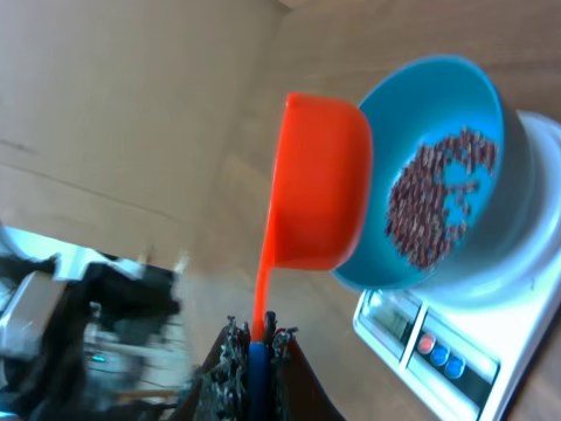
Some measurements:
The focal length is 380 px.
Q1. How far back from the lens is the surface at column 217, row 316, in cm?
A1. I'd estimate 72.7 cm.

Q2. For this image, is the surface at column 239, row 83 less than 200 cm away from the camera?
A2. yes

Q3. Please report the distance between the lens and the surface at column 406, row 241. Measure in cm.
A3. It's 30.1 cm away.

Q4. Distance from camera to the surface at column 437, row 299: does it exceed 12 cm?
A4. yes

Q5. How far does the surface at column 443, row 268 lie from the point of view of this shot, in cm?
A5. About 21.5 cm.

